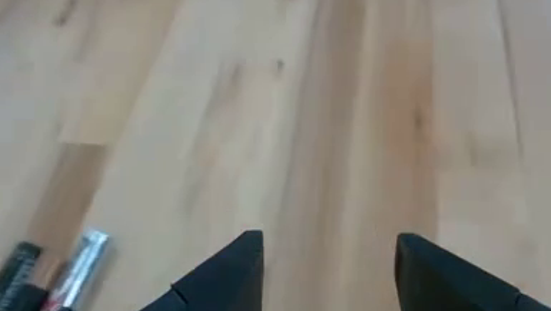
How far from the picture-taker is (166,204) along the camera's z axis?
237 mm

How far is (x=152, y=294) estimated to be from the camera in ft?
0.682

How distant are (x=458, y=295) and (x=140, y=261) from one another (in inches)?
6.91

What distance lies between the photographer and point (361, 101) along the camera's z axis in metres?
0.269

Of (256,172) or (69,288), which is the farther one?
(256,172)

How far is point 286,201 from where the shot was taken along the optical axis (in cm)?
23.2

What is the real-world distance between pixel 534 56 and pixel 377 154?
4.95 inches

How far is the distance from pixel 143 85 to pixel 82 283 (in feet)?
0.429

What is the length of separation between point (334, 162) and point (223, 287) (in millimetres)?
174

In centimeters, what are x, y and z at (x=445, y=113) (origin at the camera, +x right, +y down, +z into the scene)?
(9.6, -2.3, 25.8)

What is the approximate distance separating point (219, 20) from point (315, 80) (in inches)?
3.44

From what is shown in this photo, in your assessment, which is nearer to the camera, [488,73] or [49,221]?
[49,221]

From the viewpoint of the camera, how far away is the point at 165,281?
0.693 feet

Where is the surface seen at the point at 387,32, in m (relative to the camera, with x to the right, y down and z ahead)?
(0.073, -0.080, 0.302)

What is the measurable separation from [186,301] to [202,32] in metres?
0.268

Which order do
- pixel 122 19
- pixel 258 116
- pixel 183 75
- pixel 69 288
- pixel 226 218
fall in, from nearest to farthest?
pixel 69 288 < pixel 226 218 < pixel 258 116 < pixel 183 75 < pixel 122 19

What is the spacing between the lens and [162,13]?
329 mm

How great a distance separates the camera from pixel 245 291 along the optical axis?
81 mm

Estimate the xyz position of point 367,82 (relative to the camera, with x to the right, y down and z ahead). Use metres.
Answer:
(0.055, -0.043, 0.277)

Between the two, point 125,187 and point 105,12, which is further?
point 105,12

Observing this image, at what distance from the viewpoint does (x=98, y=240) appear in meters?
0.215

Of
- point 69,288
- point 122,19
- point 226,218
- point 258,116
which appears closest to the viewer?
point 69,288

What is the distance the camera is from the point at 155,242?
223 millimetres
